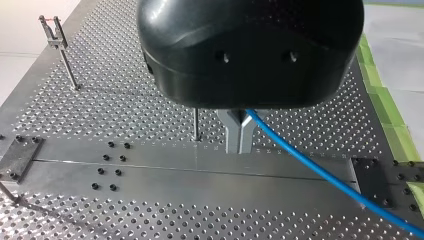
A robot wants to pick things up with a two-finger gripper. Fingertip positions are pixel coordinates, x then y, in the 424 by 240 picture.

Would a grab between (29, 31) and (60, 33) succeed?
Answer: No

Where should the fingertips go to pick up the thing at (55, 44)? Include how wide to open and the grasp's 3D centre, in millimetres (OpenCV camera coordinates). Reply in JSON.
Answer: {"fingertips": [[41, 40], [62, 24]], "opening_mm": 61, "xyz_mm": [-308, -183, 577]}

